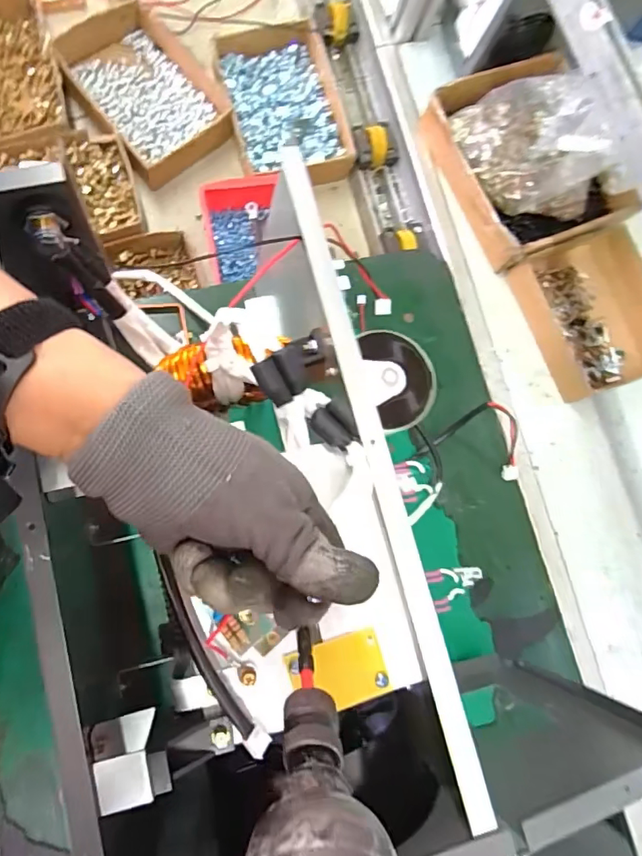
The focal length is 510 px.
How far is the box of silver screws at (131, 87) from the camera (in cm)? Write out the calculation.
Endpoints: (84, 20), (202, 159)
Physical size: about 24.3 cm
Size in the image = sqrt((202 - 84)^2 + (159 - 20)^2) = 182 px
Depth = focal length * physical size / size in the image = 510 * 24.3 / 182 = 68.1 cm
